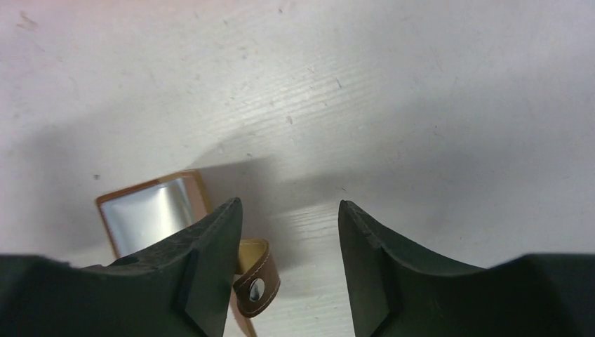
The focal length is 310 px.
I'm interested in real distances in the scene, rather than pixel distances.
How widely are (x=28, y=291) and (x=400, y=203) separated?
19.0 centimetres

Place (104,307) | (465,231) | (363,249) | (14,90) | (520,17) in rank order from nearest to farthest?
1. (104,307)
2. (363,249)
3. (520,17)
4. (465,231)
5. (14,90)

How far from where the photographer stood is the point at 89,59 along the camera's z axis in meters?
0.23

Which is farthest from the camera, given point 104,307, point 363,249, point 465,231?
point 465,231

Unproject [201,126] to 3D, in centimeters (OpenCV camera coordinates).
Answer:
(-6.7, -2.9, 21.6)

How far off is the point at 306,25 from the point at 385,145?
90 millimetres

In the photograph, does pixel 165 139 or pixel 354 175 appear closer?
pixel 354 175

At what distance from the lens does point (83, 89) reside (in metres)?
0.23

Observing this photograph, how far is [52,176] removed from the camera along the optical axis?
0.25 metres

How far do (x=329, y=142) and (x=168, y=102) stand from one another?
0.12 metres

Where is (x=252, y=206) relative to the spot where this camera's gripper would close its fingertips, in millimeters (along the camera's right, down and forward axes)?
(-28, 10, 69)

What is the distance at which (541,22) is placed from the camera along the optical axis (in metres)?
0.16

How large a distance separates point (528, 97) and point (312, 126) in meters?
0.12

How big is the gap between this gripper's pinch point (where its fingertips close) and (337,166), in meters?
0.06

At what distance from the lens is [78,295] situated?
0.04 metres

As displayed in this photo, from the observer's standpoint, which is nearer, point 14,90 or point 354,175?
point 354,175

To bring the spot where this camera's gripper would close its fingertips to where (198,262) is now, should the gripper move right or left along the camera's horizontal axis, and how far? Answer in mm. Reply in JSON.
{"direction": "left", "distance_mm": 23}

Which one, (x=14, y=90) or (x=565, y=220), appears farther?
(x=14, y=90)

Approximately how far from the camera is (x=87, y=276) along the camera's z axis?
4.2 centimetres

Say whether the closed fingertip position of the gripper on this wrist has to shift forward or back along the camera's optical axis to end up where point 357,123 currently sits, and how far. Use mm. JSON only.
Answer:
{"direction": "forward", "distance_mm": 44}

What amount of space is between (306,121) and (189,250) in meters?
0.13

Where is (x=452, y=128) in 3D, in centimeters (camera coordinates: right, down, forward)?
(9.4, -2.4, 18.2)

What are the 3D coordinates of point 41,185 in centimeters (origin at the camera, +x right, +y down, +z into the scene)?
(-21.7, 1.5, 25.7)

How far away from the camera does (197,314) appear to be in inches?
3.22

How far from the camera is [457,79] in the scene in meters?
0.18

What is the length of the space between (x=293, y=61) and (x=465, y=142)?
0.383ft

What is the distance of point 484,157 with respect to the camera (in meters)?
0.18
